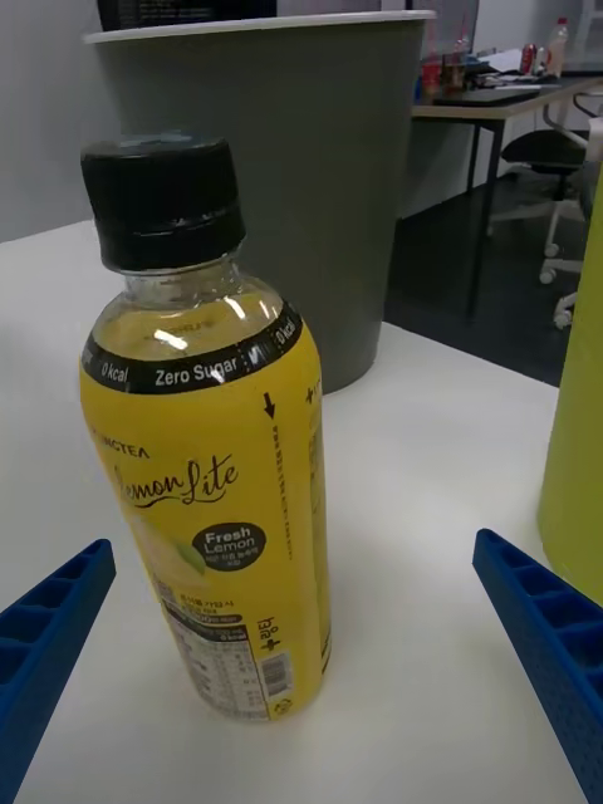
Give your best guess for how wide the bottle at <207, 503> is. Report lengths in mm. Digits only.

60

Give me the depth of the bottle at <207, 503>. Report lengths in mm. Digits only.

121

